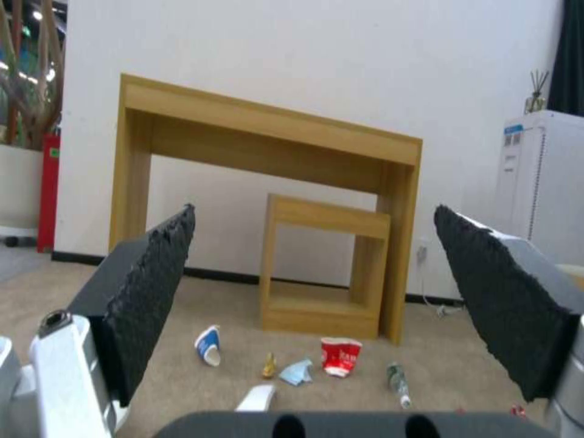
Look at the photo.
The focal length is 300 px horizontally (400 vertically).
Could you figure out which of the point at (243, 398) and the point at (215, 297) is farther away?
the point at (215, 297)

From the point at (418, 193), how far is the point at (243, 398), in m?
around 1.64 m

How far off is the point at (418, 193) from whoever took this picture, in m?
around 2.05 m

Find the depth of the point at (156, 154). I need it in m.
around 1.54 m

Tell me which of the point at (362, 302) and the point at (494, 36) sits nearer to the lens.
the point at (362, 302)

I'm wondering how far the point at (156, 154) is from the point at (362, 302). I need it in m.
around 1.24 m

